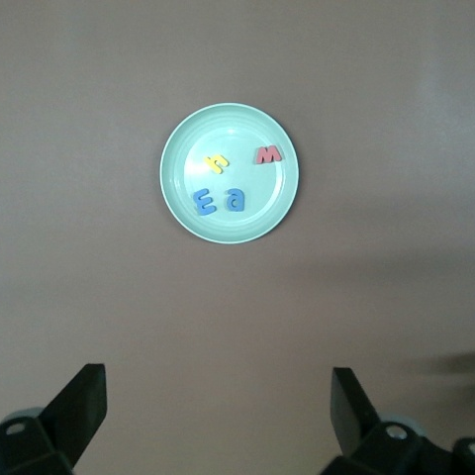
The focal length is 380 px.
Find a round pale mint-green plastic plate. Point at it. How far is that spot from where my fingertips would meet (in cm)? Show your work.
Where the fingertips would meet: at (219, 386), depth ≈ 16.4 cm
Round pale mint-green plastic plate: at (231, 131), depth ≈ 55.9 cm
Forward = object depth − fingertip depth = 55.9 − 16.4 = 39.5 cm
Right of the fingertips ≈ -0.8 cm
Down from the fingertips ≈ -22.4 cm
Distance = √(forward² + right² + down²) = √(39.5² + (-0.8)² + (-22.4)²) = 45.4 cm
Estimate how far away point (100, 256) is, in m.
0.601
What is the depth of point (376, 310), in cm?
59.9
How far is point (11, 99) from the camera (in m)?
0.567
